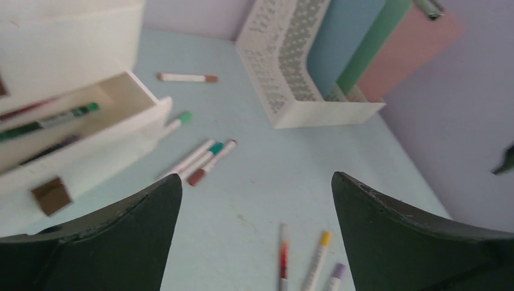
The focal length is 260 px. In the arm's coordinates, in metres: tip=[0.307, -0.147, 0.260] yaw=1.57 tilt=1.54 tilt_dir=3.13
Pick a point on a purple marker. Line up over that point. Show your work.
Purple marker: at (336, 277)
Spot straight below the gripper: (169, 269)
Error right in the image ≈ 0.268 m
Error up in the image ≈ 0.011 m, ignoring height (the point only appears below the landing spot because of the viewpoint)
Image right, in the arm's axes = (cos(yaw), sin(yaw)) = (cos(1.57), sin(1.57)) = (0.001, 1.000)
Image up, in the arm's axes = (-sin(yaw), cos(yaw)) = (-1.000, 0.001)
Move = error right × image right + error up × image up = 0.268 × (0.001, 1.000) + 0.011 × (-1.000, 0.001) = (-0.011, 0.268) m
Target = tip + move = (0.307, -0.147) + (-0.011, 0.268) = (0.296, 0.121) m
Distance to move = √((-0.011)² + 0.268²) = 0.268 m
Lined up to begin with (within 0.02 m)? 0.268 ≥ 0.02, so no
